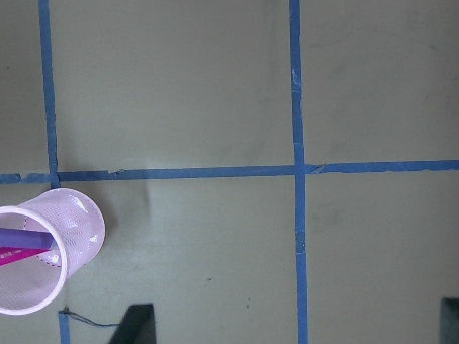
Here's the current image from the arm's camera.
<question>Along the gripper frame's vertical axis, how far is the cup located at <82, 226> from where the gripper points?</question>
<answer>4.9 cm down.</answer>
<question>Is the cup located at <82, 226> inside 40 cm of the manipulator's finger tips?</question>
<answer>Yep.</answer>
